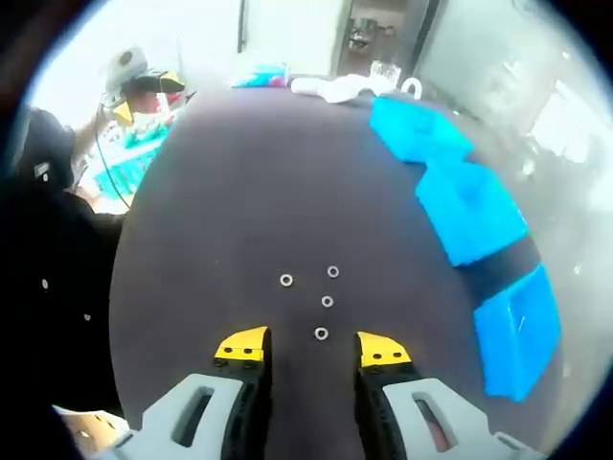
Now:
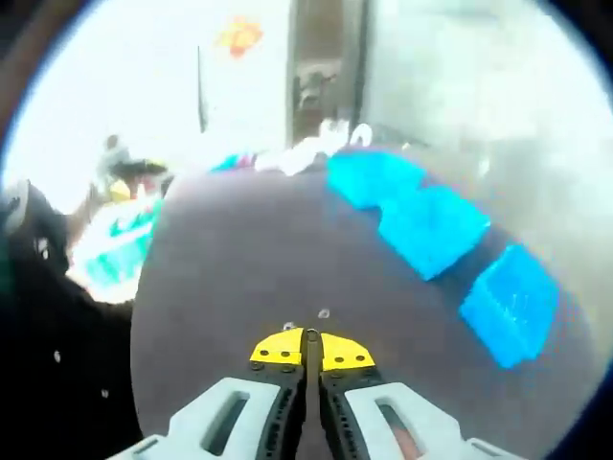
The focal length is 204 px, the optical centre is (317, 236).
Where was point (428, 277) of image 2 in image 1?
[457, 263]
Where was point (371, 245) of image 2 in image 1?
[403, 206]
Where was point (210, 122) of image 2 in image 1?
[249, 43]
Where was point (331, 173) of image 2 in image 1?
[375, 115]
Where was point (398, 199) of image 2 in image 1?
[446, 165]
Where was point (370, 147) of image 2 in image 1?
[419, 101]
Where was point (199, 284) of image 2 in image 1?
[198, 210]
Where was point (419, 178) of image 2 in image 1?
[467, 151]
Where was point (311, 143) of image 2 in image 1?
[357, 80]
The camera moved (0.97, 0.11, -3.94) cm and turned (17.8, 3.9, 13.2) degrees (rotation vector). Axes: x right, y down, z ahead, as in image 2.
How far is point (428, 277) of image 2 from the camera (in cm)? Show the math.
Match in image 1: (457, 263)
Lens distortion: too large to triangulate
Depth by eye ≈ 21.8 cm
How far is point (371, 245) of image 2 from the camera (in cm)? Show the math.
Match in image 1: (403, 206)
Lens distortion: too large to triangulate
Depth by eye ≈ 26.8 cm
